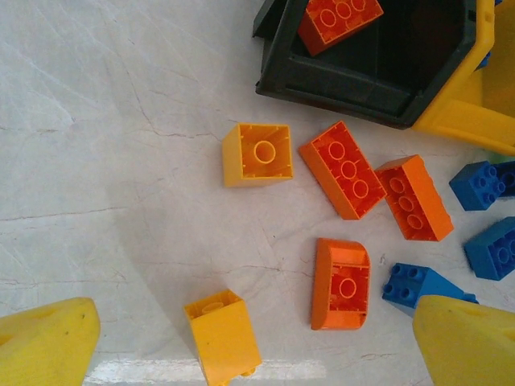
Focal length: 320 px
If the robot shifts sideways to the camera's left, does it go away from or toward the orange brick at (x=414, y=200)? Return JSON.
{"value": "away from"}
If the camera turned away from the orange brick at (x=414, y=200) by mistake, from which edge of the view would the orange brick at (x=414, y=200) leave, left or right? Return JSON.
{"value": "right"}
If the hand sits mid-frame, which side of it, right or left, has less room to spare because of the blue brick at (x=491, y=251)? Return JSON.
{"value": "right"}
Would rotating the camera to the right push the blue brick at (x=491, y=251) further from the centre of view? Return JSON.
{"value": "no"}
